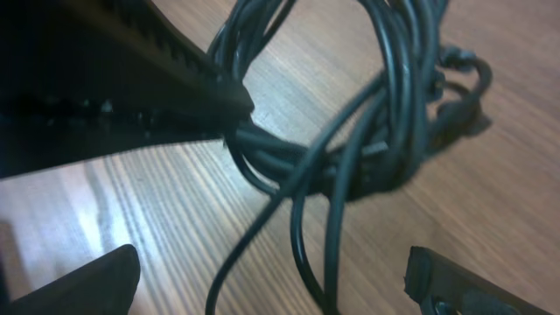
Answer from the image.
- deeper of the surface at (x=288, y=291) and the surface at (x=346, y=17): The surface at (x=346, y=17)
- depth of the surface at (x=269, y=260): 9.7 inches
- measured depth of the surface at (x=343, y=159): 3.1 inches
